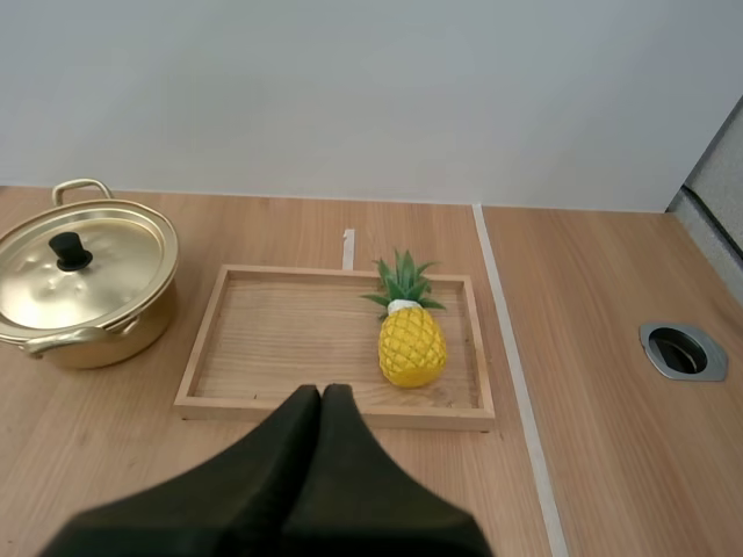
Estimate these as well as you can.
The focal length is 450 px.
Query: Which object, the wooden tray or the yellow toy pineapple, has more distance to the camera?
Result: wooden tray
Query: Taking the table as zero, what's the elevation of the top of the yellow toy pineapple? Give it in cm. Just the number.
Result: 6.7
